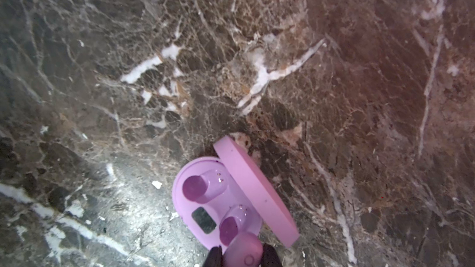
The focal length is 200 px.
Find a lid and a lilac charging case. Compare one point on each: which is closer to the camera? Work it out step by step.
Lid: pixel (245, 171), depth ≈ 8.0 cm
Lilac charging case: pixel (225, 196), depth ≈ 11.5 cm
Compare the depths: 8.0 < 11.5
Answer: lid
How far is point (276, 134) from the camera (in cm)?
13.3
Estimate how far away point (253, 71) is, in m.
0.128
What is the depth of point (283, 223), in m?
0.083
